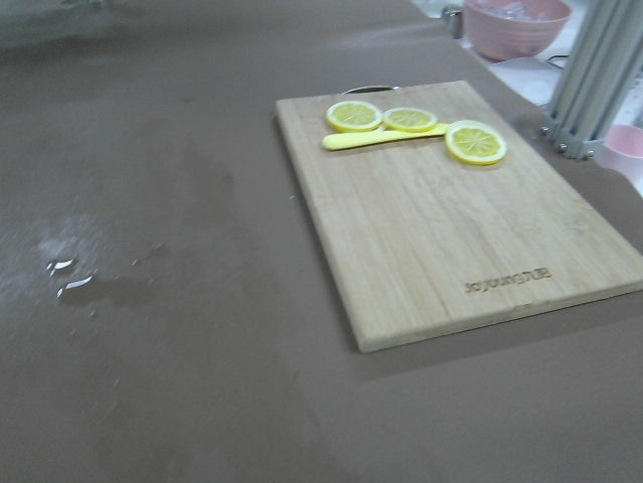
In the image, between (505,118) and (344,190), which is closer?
(344,190)

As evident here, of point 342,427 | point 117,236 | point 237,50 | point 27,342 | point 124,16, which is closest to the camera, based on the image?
point 342,427

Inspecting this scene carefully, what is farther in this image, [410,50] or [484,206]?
[410,50]

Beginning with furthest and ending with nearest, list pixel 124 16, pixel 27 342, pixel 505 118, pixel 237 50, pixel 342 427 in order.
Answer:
1. pixel 124 16
2. pixel 237 50
3. pixel 505 118
4. pixel 27 342
5. pixel 342 427

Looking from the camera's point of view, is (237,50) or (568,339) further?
(237,50)

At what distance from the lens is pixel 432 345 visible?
0.323 metres

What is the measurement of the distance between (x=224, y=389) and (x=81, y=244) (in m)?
0.188

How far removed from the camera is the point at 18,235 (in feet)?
1.280

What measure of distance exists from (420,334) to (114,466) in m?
0.203

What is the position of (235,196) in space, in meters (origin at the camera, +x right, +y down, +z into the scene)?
(-0.081, -0.041, 0.434)

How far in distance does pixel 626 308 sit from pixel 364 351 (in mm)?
204

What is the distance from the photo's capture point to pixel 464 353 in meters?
0.318

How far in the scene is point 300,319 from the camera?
336 mm

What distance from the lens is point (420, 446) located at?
0.895ft

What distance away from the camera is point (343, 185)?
16.68 inches

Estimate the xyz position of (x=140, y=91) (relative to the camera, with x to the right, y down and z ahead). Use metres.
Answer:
(-0.227, -0.185, 0.577)

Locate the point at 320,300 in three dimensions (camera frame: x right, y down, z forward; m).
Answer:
(-0.001, 0.045, 0.348)

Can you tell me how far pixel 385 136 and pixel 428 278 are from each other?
18.2 centimetres

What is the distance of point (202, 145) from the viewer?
0.493m

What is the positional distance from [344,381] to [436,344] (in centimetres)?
7.1

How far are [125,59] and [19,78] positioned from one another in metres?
0.132

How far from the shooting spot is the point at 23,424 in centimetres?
27.7

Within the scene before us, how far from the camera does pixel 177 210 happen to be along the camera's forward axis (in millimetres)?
418
